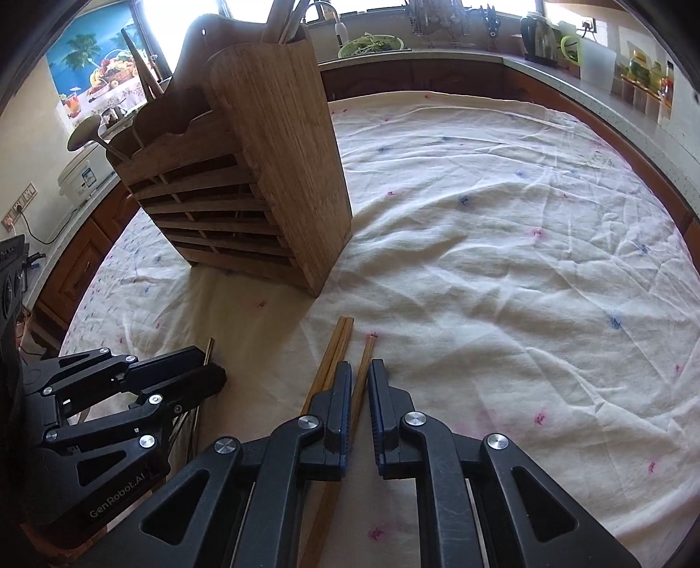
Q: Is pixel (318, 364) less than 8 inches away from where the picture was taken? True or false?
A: true
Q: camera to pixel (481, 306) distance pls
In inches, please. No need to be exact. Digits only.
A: 5
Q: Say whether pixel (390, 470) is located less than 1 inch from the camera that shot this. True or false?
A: false
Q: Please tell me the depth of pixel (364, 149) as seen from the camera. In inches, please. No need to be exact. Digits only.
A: 10
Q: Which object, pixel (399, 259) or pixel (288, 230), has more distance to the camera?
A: pixel (399, 259)
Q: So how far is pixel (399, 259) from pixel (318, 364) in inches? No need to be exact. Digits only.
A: 3
